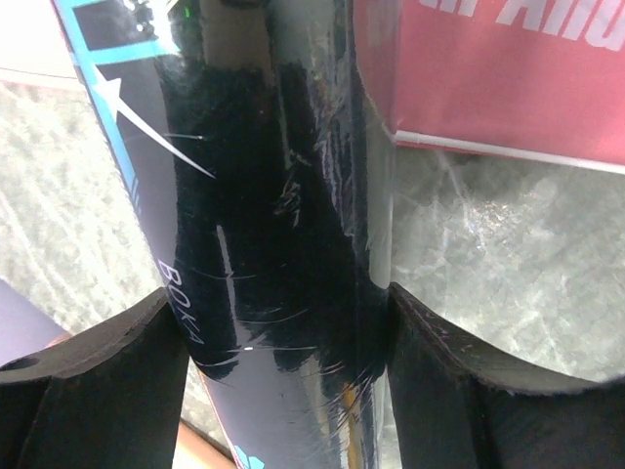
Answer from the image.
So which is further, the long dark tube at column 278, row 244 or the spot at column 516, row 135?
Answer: The spot at column 516, row 135.
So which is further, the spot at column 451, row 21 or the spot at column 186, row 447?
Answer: The spot at column 186, row 447.
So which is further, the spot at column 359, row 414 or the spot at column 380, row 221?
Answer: The spot at column 359, row 414.
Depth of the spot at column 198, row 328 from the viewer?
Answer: 10.2 centimeters.
